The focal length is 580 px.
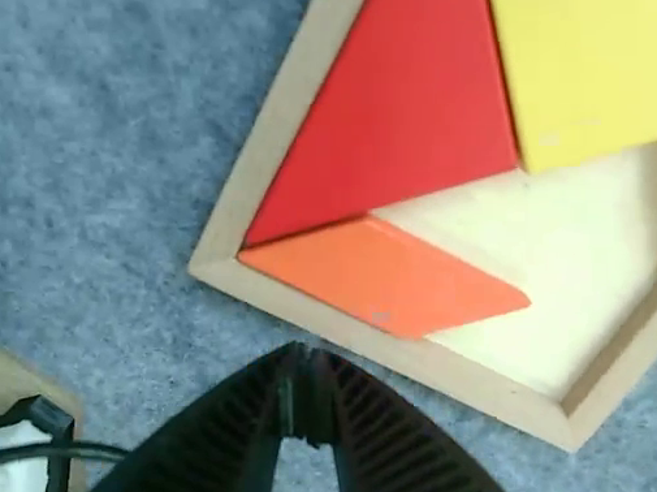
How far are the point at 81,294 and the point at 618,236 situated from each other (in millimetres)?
141

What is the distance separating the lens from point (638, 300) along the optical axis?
0.15 meters

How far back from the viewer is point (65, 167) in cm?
14.8

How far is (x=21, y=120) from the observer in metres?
0.14

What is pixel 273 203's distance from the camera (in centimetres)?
14.0

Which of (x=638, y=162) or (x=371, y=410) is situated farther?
(x=638, y=162)

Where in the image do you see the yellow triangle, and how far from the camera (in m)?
(603, 42), 0.123 m

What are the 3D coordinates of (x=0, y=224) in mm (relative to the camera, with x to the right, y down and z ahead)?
(-84, -5, 154)

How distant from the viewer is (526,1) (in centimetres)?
12.1

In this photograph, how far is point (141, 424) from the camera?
6.96 inches

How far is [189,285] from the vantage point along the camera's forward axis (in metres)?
0.16

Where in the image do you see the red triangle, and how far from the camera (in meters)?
(407, 106), 0.130 meters

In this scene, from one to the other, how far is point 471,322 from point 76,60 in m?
0.12

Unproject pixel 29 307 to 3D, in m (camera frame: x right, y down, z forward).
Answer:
(-0.081, 0.017, 0.162)

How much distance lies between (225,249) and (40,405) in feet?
0.26

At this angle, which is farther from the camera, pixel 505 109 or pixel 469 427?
pixel 469 427

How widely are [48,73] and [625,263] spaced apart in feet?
0.49

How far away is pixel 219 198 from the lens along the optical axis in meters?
0.14

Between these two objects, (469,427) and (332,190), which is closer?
(332,190)
